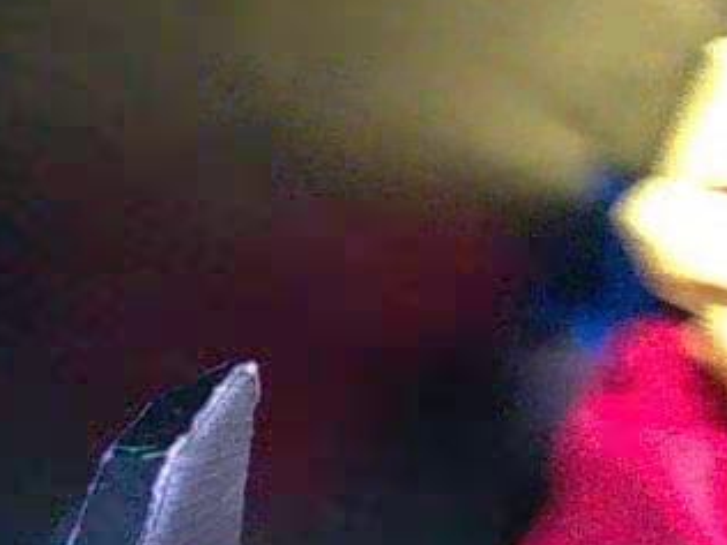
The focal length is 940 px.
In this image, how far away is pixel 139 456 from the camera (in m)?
0.083

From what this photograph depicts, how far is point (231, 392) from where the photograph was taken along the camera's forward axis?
4.02 inches

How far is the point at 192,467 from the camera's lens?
0.085m

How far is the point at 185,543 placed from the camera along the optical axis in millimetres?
84
